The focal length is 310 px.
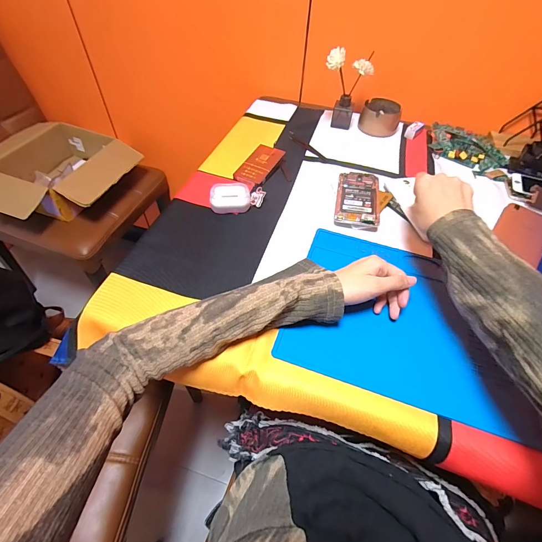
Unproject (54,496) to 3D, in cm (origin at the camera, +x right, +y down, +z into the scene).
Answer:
(-13.8, 14.4, 19.9)

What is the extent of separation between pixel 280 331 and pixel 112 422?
0.634 ft

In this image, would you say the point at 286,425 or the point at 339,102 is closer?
the point at 286,425

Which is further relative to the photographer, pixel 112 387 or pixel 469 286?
pixel 469 286

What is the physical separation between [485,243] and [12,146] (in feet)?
3.987

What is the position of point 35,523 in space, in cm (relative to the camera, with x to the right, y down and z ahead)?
(-13.7, 14.7, 18.2)

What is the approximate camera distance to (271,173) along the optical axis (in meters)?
0.581

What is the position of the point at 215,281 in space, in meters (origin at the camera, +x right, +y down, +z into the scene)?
(-0.077, 0.015, 0.437)

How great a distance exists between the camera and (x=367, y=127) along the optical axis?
70.1cm

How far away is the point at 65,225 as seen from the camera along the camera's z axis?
915mm

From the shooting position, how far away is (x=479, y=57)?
663 millimetres

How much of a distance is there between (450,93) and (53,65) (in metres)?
1.328

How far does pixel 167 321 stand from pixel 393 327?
0.270 m

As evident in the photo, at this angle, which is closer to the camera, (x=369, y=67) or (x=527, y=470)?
(x=527, y=470)

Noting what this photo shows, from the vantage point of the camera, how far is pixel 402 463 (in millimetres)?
388

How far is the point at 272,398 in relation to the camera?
357mm

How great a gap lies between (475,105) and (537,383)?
693mm

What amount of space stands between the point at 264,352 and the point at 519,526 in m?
0.984

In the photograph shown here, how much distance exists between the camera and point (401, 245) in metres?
0.488

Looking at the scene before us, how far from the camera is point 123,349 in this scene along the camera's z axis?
304 mm

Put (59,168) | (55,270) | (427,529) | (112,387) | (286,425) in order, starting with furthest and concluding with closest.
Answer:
(55,270), (59,168), (286,425), (427,529), (112,387)

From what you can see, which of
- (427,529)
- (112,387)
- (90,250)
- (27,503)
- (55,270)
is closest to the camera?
(27,503)

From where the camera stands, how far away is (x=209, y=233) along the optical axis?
1.642ft
